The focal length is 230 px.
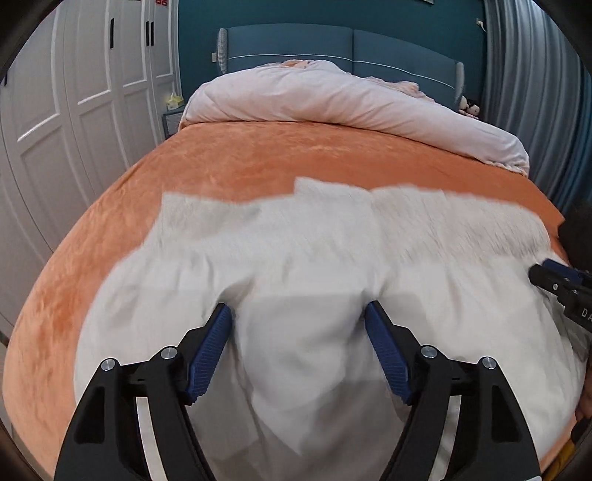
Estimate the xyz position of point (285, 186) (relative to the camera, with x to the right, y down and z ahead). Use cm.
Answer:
(-2.2, -11.8, 40.6)

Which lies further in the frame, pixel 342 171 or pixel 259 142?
pixel 259 142

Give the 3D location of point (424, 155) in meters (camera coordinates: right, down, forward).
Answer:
(0.411, -0.310, 0.617)

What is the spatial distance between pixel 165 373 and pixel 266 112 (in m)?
0.880

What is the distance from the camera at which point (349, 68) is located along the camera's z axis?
1.214 m

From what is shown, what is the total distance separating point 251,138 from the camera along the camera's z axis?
0.611 meters

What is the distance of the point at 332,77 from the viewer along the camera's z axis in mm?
676

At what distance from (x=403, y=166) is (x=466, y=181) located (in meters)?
0.229

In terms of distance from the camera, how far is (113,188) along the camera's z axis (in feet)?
1.304

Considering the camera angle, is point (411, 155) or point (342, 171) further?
point (411, 155)

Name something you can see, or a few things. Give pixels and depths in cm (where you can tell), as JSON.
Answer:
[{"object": "orange plush bedspread", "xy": [259, 155], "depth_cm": 51.1}, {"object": "pale pink duvet", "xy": [352, 96], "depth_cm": 67.0}, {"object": "teal headboard", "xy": [344, 48]}]

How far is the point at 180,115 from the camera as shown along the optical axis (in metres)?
1.324

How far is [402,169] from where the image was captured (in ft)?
1.671

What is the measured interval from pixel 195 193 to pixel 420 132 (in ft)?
2.611

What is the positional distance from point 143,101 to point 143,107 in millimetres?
51

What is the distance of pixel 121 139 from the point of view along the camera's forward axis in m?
0.937

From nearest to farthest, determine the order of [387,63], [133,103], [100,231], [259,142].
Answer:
[100,231] < [259,142] < [133,103] < [387,63]

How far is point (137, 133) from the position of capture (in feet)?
3.534
